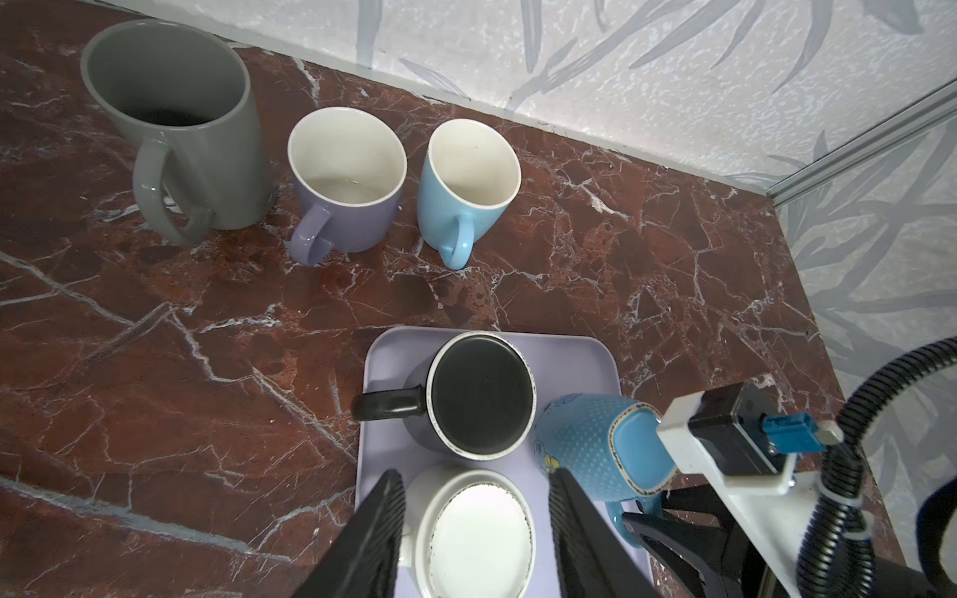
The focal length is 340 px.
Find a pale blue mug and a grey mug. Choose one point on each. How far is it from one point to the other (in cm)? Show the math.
Pale blue mug: pixel (470, 181), depth ~ 33.2 cm
Grey mug: pixel (167, 79), depth ~ 23.0 cm
Difference in the image plane ~ 20.9 cm
Depth difference = 33.2 - 23.0 = 10.2 cm
Straight-line distance = sqrt(difference in the image plane**2 + depth difference**2) = sqrt(20.9**2 + 10.2**2) = 23.3 cm
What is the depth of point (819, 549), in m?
0.14
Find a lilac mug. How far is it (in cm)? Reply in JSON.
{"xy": [347, 154], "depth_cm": 30.7}
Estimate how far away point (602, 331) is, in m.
0.40
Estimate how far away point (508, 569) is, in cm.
21.1
